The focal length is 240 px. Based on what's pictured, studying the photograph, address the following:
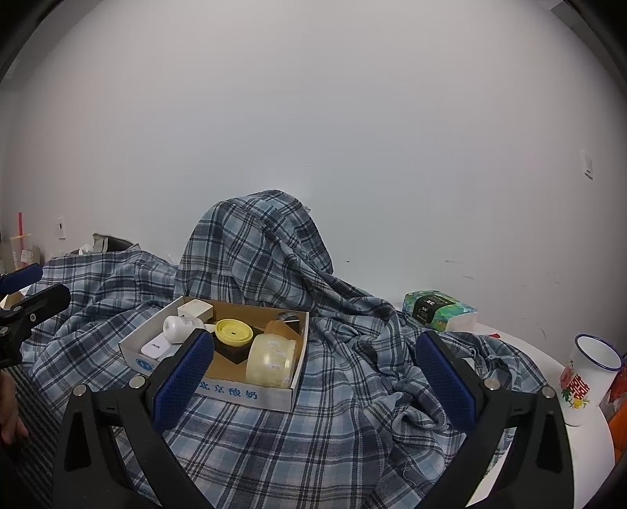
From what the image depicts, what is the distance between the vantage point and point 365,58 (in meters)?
0.403

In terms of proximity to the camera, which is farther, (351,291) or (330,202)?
(330,202)

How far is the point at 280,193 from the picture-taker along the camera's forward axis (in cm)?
40.7

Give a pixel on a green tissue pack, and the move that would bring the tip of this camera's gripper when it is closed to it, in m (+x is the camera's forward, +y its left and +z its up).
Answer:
[439, 311], offset (0.251, -0.225, -0.052)

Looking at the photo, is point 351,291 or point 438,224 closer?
point 351,291

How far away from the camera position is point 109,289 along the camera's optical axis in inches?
14.13

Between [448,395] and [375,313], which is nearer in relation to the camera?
[448,395]

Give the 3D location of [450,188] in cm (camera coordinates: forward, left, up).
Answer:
(46.9, -31.7, 16.9)

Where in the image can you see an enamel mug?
(592, 376)

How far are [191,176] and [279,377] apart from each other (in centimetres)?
50.1

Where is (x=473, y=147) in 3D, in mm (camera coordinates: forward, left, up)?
(434, -387, 274)

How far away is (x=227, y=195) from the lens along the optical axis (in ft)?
1.681

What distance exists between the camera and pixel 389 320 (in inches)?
11.95

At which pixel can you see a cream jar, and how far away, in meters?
[272,360], 0.228 meters

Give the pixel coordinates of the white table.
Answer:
(593, 452)

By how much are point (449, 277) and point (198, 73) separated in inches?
32.67

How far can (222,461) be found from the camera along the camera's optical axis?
0.150 m

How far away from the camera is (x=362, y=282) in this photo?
1.766 feet

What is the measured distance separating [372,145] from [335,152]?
0.274 ft

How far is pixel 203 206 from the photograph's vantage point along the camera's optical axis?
521 mm

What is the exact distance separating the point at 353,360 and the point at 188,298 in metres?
0.303
